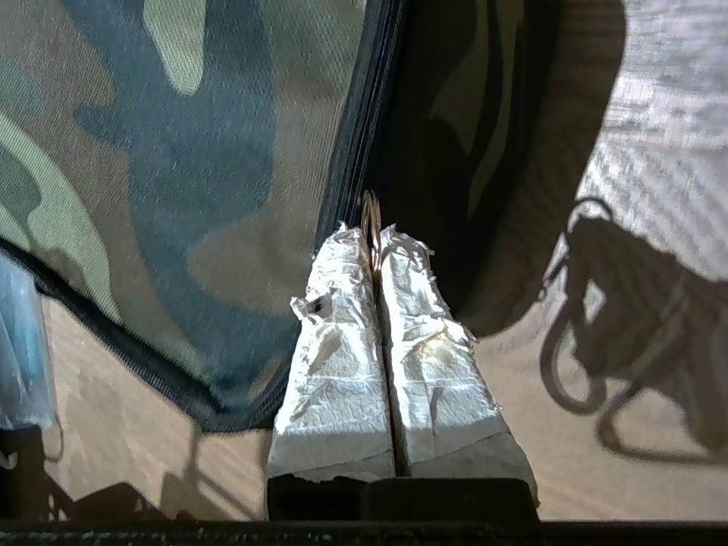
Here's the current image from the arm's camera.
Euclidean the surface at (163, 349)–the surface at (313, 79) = 12.1 centimetres
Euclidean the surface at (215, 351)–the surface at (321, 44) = 10.6 centimetres
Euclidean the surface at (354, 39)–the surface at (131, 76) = 8.0 centimetres
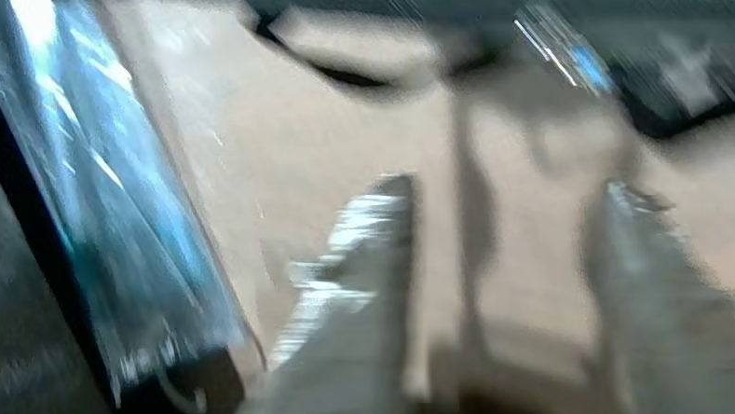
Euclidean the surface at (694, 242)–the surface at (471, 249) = 14.2 centimetres
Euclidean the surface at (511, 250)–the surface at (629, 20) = 25.5 centimetres
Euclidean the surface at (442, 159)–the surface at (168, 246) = 32.4 centimetres
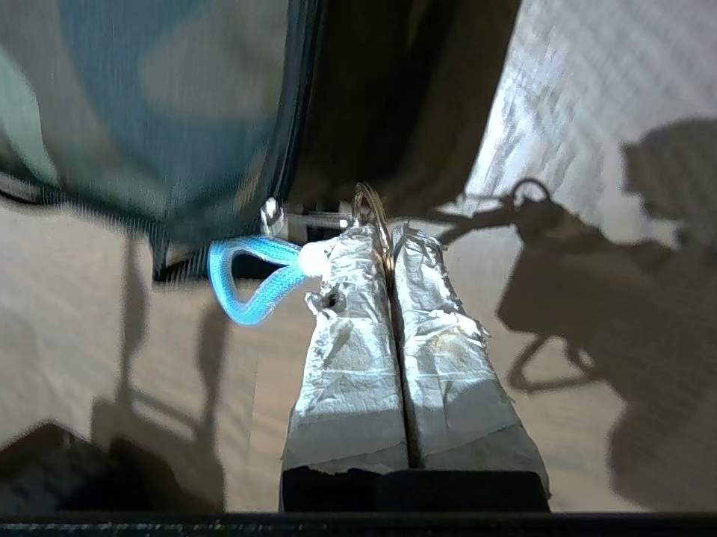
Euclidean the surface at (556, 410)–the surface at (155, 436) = 35.8 centimetres
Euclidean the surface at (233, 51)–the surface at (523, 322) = 22.4 centimetres
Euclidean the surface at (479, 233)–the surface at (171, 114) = 19.0 centimetres
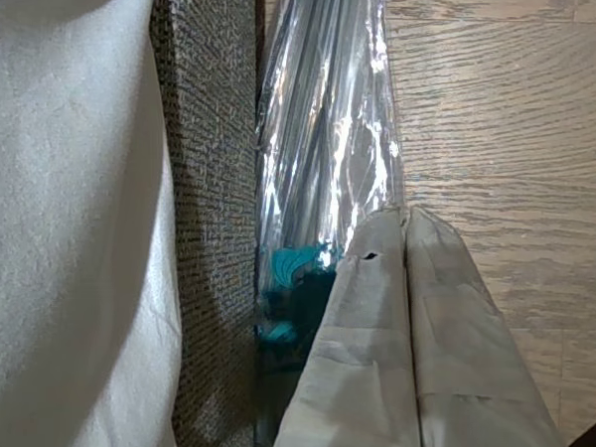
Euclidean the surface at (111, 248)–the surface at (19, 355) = 5.5 centimetres
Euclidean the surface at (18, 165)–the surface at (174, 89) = 12.5 centimetres
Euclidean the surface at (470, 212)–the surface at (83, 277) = 43.1 centimetres
